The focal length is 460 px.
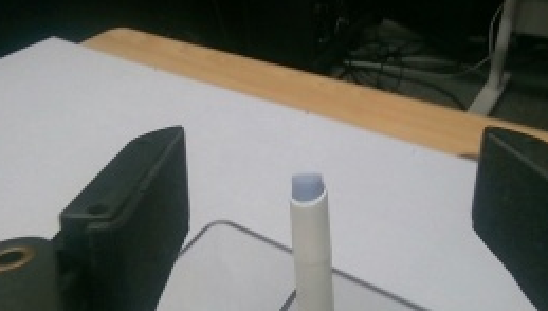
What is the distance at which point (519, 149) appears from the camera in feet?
0.283

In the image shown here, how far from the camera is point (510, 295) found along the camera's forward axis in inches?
10.20

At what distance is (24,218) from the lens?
339 mm

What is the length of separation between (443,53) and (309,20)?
70.4 centimetres

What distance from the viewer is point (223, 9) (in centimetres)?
160.6

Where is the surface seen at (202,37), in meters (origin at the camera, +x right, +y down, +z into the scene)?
(-0.249, -0.412, 1.578)

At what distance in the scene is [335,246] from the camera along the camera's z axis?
297mm

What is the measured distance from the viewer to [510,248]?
89 millimetres

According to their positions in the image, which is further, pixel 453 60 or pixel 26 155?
pixel 453 60

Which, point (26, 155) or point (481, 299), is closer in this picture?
point (481, 299)

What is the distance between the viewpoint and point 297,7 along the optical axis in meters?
1.636

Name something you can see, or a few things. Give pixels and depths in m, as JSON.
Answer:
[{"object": "upright straw", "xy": [314, 295], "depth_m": 0.154}]

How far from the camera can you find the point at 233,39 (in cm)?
172.0

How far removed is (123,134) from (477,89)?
5.380 ft

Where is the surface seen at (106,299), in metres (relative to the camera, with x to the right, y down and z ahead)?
(-0.024, 0.021, 0.069)

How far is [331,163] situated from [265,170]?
0.052m

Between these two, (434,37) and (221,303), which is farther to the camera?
(434,37)

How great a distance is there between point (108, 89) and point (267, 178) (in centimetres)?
23.4
